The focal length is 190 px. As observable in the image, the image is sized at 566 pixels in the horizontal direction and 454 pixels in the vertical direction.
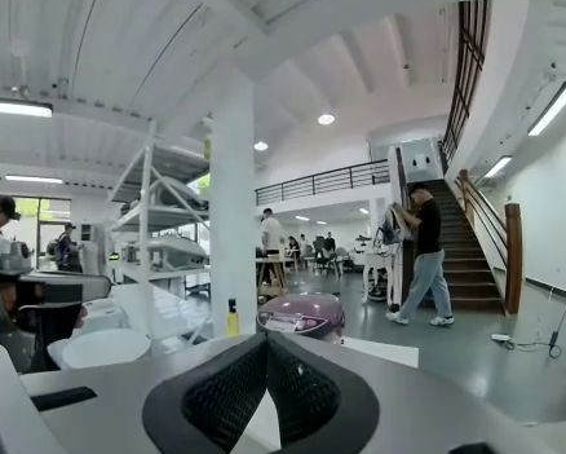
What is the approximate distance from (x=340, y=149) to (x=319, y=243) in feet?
12.25

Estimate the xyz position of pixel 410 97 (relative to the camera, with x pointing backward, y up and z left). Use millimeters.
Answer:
(-5381, 4396, -4343)

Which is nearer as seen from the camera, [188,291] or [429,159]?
[188,291]

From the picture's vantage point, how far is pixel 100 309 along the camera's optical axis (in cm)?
117.8

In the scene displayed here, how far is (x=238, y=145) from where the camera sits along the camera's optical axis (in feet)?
4.37

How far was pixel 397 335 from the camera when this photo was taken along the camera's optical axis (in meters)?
1.62

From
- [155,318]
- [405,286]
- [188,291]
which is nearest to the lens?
[155,318]

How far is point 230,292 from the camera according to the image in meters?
1.21

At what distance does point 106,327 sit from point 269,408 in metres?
1.58

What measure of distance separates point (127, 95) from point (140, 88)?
205 mm

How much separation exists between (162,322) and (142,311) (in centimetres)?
37.5

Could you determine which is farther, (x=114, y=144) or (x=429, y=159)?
(x=429, y=159)

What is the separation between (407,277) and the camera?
7.246 feet

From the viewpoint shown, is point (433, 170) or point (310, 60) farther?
point (433, 170)

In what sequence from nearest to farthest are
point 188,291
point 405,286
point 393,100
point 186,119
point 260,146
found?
point 186,119, point 405,286, point 188,291, point 393,100, point 260,146

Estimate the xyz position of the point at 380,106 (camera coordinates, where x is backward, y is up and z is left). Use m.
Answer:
(-6.045, 4.280, -3.494)

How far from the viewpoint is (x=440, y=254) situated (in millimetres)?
1655

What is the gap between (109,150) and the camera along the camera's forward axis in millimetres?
2576

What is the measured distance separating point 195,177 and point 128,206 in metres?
0.86

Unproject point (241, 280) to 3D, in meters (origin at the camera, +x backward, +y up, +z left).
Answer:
(-1.264, -0.358, 0.281)

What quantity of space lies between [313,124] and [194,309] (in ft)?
26.01

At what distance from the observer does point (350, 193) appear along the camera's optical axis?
6.46 meters

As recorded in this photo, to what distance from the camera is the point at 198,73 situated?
1554 millimetres
